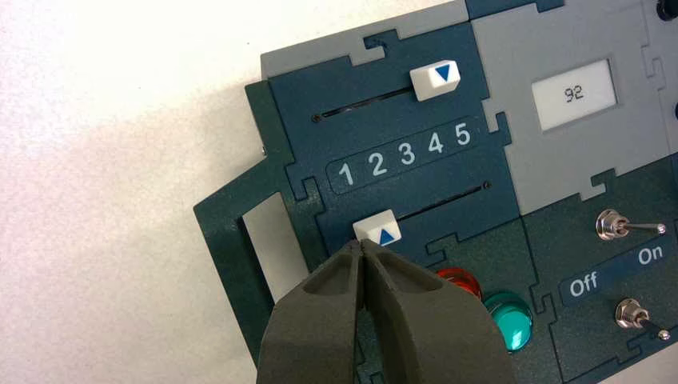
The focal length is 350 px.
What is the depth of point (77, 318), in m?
0.22
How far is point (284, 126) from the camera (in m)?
0.15
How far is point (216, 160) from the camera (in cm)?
22.8
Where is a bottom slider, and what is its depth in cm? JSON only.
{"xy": [377, 230], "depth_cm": 15.5}
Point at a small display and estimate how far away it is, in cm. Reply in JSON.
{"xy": [575, 94], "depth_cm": 18.1}
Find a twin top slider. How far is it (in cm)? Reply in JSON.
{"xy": [434, 80], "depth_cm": 14.7}
